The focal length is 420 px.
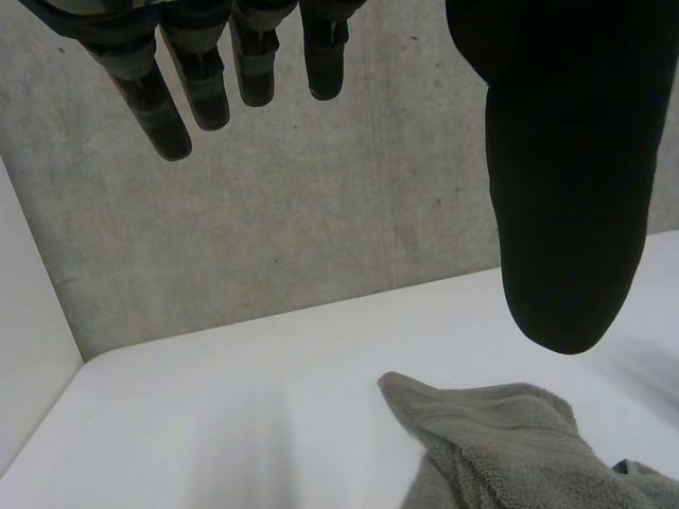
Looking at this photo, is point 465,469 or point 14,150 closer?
point 465,469

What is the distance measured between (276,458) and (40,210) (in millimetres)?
525

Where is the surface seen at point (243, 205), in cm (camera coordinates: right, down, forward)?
(-16.0, -8.7, 69.0)

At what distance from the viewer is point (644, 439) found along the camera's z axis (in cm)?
39.5

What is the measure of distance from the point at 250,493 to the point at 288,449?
0.200 ft

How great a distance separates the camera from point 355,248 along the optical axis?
752mm

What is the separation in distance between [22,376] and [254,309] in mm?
339

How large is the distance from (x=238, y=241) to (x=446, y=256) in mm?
385

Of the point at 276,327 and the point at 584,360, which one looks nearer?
the point at 584,360

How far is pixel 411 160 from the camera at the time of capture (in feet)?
2.37

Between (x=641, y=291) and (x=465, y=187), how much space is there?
32.6cm

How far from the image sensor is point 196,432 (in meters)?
0.48

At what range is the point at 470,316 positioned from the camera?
655 mm

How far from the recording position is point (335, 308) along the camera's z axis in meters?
0.75

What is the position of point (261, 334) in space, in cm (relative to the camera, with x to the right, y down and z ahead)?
(-13.1, 12.8, 69.3)

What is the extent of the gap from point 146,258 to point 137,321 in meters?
0.12

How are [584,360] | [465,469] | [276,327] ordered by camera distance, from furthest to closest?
1. [276,327]
2. [584,360]
3. [465,469]

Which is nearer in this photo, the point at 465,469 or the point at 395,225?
the point at 465,469

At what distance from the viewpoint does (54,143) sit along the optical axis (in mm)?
610

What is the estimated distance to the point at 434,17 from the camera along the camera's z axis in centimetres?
65.8

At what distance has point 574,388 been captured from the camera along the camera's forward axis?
471mm

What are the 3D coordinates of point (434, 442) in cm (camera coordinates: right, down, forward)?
(9.5, 18.6, 41.8)

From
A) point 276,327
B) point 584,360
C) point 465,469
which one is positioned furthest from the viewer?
point 276,327
